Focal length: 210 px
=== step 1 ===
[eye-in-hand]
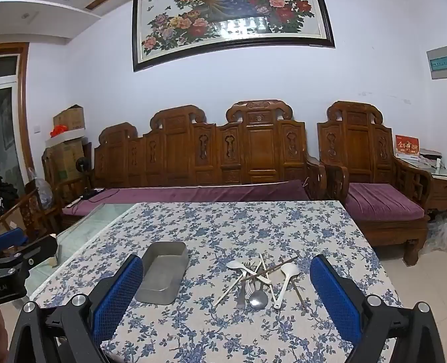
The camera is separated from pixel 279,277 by 0.48 m.
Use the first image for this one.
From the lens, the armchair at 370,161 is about 1.34 m away.
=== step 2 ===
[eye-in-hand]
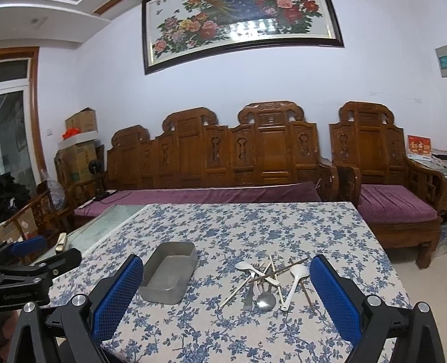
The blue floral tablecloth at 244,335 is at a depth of 0.32 m.
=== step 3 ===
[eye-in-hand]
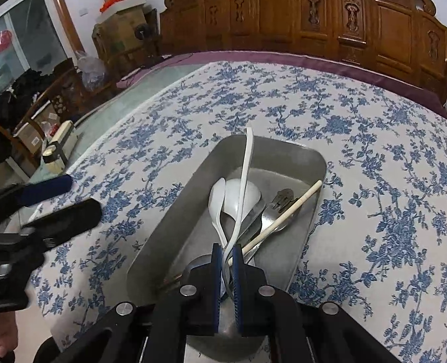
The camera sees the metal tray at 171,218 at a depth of 0.19 m.
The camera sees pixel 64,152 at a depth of 0.42 m.
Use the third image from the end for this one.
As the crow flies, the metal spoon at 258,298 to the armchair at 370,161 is 1.50 m.
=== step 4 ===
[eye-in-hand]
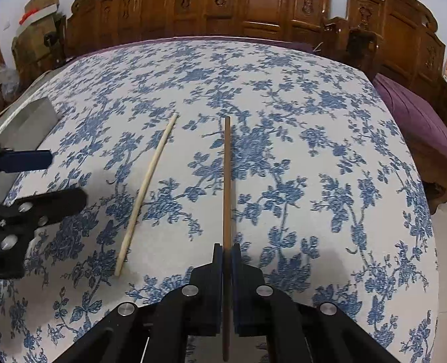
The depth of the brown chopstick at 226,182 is 0.17 m.
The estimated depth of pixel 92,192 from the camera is 0.18 m.
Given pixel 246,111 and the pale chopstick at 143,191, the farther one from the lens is pixel 246,111.
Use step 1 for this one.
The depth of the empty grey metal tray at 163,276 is 0.52 m.
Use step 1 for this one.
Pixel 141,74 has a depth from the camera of 1.68 m.
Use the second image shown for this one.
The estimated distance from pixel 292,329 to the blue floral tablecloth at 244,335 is 0.10 m.
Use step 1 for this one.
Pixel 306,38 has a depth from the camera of 1.28 m.
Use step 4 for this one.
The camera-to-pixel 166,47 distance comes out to 0.48 m.
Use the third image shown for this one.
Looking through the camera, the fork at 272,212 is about 0.20 m away.
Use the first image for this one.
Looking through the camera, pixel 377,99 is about 1.27 m away.
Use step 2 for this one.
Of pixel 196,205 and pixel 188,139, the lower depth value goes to pixel 196,205.
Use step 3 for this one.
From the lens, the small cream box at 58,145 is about 0.40 m away.
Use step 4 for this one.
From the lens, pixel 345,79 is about 0.35 m away.
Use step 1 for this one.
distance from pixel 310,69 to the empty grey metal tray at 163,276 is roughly 1.69 m
